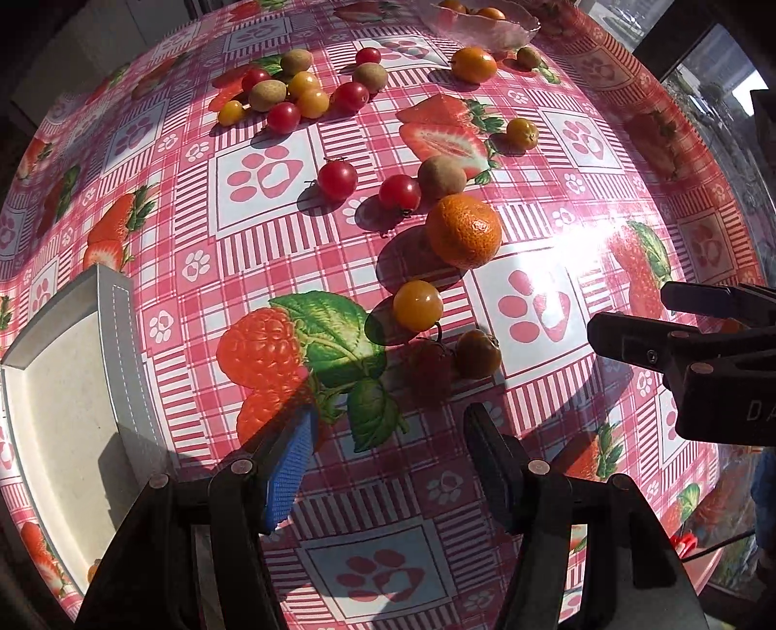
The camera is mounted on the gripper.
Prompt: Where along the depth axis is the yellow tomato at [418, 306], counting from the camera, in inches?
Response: About 5.1 inches

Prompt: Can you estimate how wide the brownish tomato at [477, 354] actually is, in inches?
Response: About 0.9 inches

